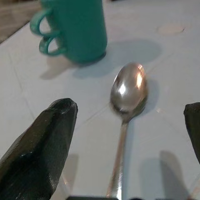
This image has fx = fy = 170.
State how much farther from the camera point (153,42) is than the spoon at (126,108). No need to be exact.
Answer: 11 cm.
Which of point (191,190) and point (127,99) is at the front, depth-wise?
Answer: The closer one is point (191,190).
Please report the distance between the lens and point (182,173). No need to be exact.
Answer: The camera is 12 cm from point (182,173).
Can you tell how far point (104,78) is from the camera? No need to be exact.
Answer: It's about 22 cm away.
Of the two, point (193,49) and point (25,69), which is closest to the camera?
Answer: That's point (193,49).
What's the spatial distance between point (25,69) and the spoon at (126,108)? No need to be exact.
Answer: 19 cm or so.
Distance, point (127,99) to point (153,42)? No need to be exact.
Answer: roughly 15 cm
